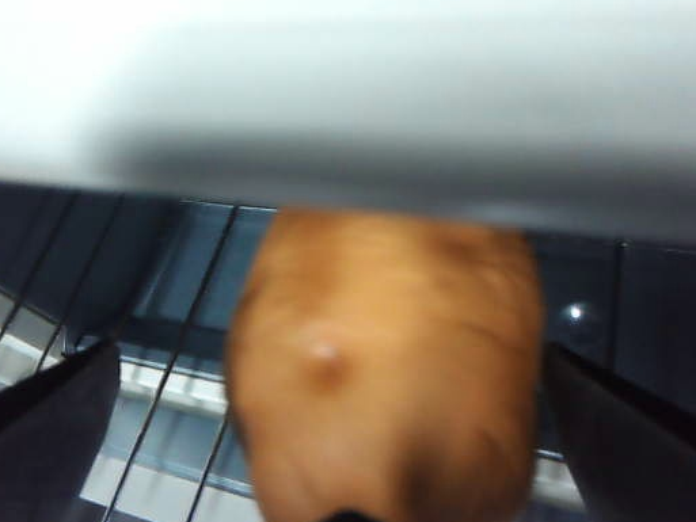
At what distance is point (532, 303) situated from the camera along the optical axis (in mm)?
108

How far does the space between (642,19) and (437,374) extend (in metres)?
0.064

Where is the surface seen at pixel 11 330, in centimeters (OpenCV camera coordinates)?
(-10.8, 2.2, 19.7)

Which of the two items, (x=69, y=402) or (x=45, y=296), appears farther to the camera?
(x=45, y=296)

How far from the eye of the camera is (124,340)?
231 mm

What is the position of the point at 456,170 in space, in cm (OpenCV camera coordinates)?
(0.8, -0.7, 4.6)

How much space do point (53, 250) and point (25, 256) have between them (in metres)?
0.010

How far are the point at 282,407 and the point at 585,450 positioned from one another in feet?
0.201

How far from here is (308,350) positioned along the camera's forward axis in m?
0.093

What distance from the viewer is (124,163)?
0.056 meters

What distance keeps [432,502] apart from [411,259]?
3.6 centimetres

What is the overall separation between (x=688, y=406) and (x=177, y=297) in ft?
0.572

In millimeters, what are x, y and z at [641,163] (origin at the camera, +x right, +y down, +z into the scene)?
(20, -7, 41)

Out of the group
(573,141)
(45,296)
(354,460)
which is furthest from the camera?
(45,296)

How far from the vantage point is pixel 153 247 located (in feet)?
0.802

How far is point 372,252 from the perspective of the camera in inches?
3.95

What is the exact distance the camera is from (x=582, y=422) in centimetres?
11.8

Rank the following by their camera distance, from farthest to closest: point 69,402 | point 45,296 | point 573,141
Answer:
point 45,296, point 69,402, point 573,141

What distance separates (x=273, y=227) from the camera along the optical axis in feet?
0.372

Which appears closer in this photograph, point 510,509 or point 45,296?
point 510,509

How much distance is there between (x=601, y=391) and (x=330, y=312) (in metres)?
0.052

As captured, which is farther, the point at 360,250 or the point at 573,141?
the point at 360,250

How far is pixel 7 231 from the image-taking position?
0.625ft
